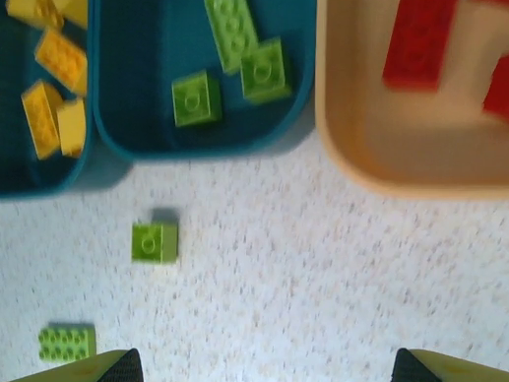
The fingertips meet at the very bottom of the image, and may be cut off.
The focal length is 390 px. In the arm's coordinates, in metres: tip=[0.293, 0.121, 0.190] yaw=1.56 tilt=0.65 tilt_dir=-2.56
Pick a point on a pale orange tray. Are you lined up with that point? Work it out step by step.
Pale orange tray: pixel (418, 145)
Going straight down, the gripper lands at: (372, 293)
Error right in the picture ≈ 0.032 m
Error up in the picture ≈ 0.096 m
Picture right, in the arm's axes = (cos(yaw), sin(yaw)) = (cos(1.56), sin(1.56)) = (0.011, 1.000)
Picture up, in the arm's axes = (-sin(yaw), cos(yaw)) = (-1.000, 0.011)
Move = error right · picture right + error up · picture up = 0.032 · (0.011, 1.000) + 0.096 · (-1.000, 0.011) = (-0.096, 0.033) m
New position = tip + move = (0.293, 0.121) + (-0.096, 0.033) = (0.197, 0.154) m
Distance to move = √((-0.096)² + 0.033²) = 0.102 m
Lined up (within 0.02 m)? 0.102 ≥ 0.02, so no
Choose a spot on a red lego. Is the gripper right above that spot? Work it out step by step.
Red lego: pixel (427, 7)
Going straight down, the gripper lands at: (372, 293)
Error right in the picture ≈ 0.041 m
Error up in the picture ≈ 0.170 m
Picture right, in the arm's axes = (cos(yaw), sin(yaw)) = (cos(1.56), sin(1.56)) = (0.011, 1.000)
Picture up, in the arm's axes = (-sin(yaw), cos(yaw)) = (-1.000, 0.011)
Move = error right · picture right + error up · picture up = 0.041 · (0.011, 1.000) + 0.170 · (-1.000, 0.011) = (-0.170, 0.043) m
New position = tip + move = (0.293, 0.121) + (-0.170, 0.043) = (0.123, 0.164) m
Distance to move = √((-0.170)² + 0.043²) = 0.175 m
Lined up (within 0.02 m)? 0.175 ≥ 0.02, so no
